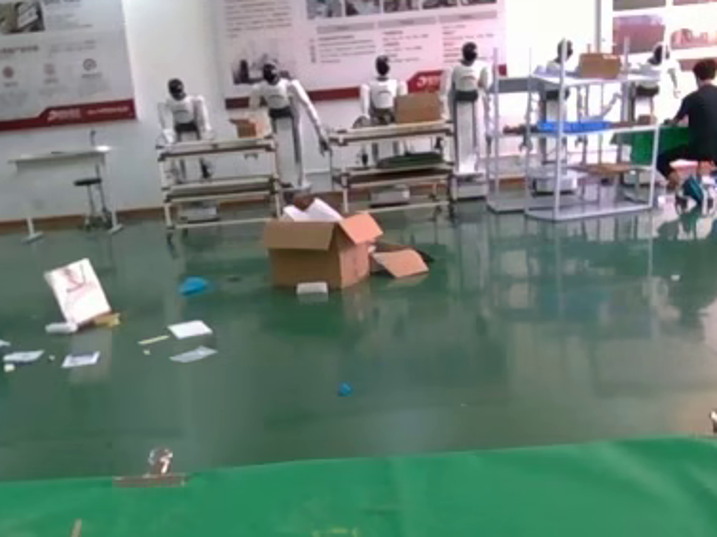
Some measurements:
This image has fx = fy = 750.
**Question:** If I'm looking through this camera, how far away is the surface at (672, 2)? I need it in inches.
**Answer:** Roughly 263.0 in

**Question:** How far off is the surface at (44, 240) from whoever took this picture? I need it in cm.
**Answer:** Roughly 668.1 cm

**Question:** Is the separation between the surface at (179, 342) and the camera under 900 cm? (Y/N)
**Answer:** Y

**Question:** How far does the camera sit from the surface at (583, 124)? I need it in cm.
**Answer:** Roughly 630.9 cm

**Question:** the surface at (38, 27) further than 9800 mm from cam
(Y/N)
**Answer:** N

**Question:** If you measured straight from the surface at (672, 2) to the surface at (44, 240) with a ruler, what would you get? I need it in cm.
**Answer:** Roughly 588.6 cm

